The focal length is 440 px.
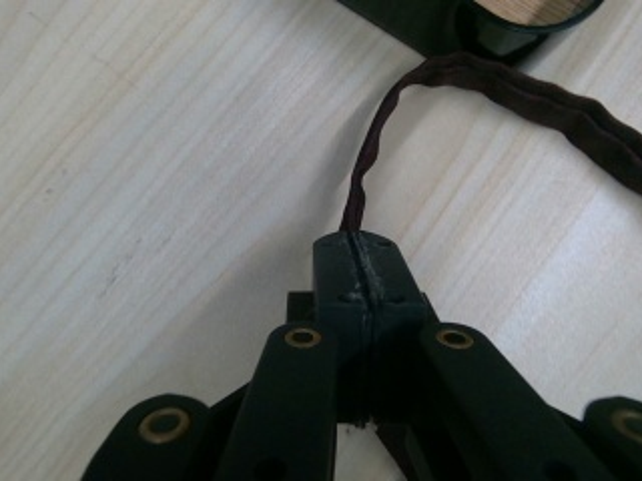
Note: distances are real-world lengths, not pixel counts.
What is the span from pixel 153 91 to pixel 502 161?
0.349 feet

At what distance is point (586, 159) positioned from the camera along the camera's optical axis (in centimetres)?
12.8

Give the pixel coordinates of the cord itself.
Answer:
[360,189]

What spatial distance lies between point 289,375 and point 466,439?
2.6cm

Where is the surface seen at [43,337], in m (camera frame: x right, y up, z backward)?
(-0.081, -0.028, -0.125)

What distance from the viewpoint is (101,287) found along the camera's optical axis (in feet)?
0.41

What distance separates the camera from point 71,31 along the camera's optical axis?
0.437 ft

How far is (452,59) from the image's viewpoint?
12.5 cm

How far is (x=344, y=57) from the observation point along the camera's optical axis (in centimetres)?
13.1

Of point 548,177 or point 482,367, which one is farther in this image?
point 548,177

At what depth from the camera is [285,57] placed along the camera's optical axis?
0.432 feet

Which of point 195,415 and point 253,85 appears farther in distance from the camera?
point 253,85

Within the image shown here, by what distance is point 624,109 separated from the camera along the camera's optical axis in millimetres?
129

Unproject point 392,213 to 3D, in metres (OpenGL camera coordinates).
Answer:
(0.021, 0.008, -0.127)

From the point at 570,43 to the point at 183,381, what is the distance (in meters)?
0.15

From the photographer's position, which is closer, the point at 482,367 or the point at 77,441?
the point at 482,367

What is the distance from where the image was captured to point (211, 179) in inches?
5.05

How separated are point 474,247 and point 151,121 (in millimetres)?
103
